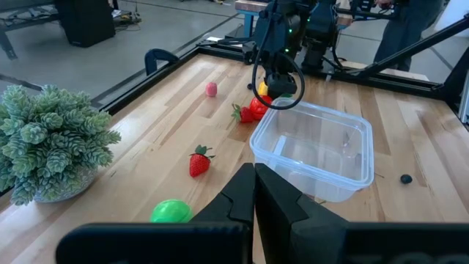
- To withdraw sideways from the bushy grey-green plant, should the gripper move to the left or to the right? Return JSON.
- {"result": "right"}
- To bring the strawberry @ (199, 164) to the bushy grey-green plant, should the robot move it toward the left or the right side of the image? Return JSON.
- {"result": "left"}
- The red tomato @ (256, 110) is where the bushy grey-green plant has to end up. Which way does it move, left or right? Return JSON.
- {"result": "right"}
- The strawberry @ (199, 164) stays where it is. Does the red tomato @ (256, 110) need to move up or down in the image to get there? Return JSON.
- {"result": "down"}
